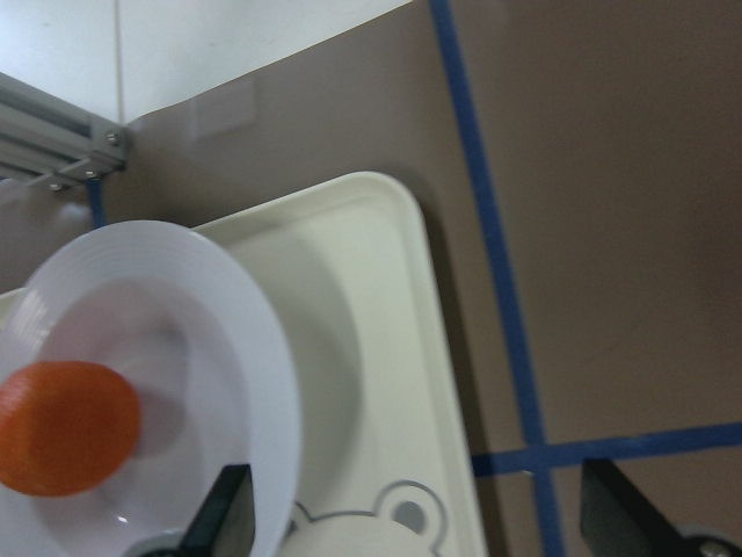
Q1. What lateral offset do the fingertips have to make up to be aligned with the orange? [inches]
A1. left 6.6 in

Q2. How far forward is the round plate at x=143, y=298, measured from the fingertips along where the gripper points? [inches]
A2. 5.8 in

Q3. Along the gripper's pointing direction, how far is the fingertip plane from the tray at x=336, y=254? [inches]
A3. 5.0 in

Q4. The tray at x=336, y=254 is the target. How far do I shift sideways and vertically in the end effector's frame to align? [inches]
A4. left 1.2 in; up 2.2 in

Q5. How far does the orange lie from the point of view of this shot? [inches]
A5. 10.8 in

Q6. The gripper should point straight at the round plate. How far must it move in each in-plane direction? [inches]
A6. left 5.6 in; up 1.2 in

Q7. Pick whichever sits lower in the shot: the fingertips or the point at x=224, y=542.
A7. the point at x=224, y=542

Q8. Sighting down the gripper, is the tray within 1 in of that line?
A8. no

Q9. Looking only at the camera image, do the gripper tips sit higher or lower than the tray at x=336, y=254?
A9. lower

